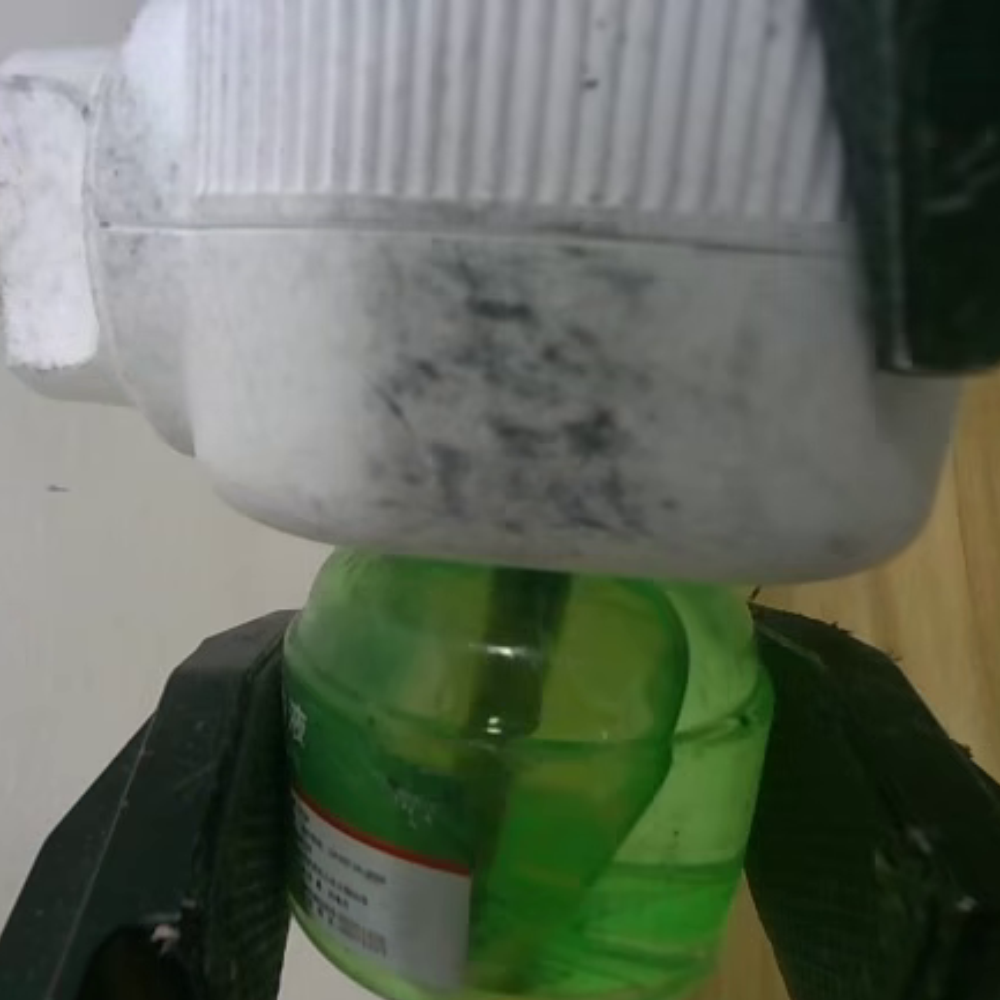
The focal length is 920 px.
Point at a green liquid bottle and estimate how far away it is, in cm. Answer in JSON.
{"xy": [511, 800], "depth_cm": 6.5}
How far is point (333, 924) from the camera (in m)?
0.074
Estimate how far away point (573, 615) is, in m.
0.065
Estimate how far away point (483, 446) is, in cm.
5.4
